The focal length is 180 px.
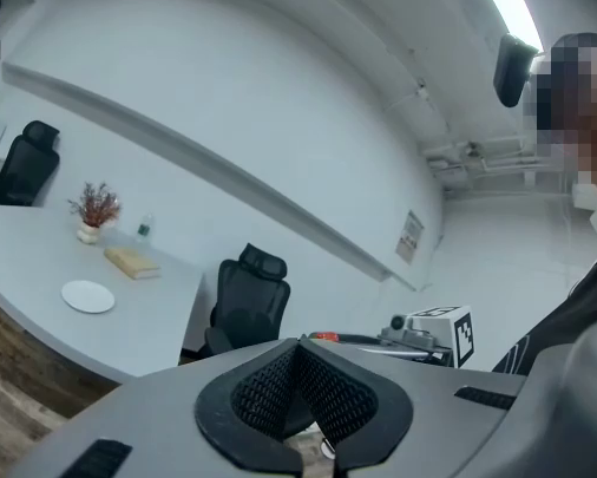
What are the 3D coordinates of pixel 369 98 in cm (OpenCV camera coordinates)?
(72.7, -143.8, 151.5)

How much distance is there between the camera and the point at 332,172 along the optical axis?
137.3 cm

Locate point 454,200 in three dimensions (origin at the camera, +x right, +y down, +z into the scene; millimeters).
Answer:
(2381, -634, 2226)

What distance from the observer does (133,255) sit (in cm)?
61.5

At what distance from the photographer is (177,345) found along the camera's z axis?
14.29 inches

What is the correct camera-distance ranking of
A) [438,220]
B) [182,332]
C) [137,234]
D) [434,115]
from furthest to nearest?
[438,220]
[434,115]
[137,234]
[182,332]

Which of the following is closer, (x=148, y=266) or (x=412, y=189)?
(x=148, y=266)

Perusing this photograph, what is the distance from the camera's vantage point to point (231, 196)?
1.20m

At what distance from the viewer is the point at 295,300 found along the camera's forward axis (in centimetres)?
147.3

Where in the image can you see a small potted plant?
(93,207)

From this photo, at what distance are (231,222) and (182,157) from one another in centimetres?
57.2

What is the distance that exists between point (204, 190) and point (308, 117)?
94.8cm

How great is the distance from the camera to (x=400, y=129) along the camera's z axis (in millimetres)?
1737

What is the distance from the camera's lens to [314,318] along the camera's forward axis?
1.57 metres

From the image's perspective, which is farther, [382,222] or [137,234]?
[382,222]

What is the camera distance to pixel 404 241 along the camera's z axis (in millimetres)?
1866

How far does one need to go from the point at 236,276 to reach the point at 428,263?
2.48 meters

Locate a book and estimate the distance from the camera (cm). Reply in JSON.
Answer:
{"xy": [132, 263], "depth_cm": 54.6}

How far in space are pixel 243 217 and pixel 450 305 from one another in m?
2.44
